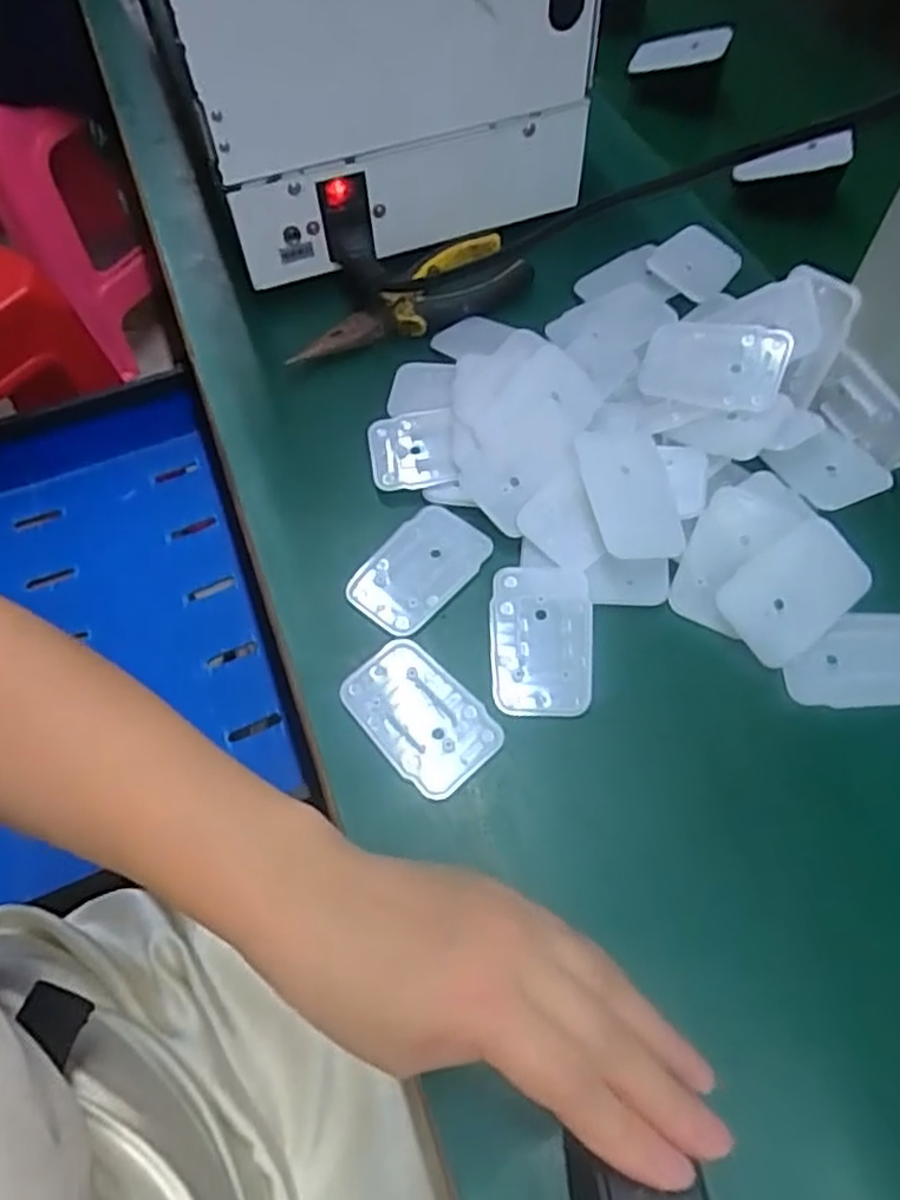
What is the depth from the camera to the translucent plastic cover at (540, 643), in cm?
34.4
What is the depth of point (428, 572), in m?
0.365
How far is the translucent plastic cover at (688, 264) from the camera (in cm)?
46.9
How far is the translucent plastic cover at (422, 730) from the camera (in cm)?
33.2
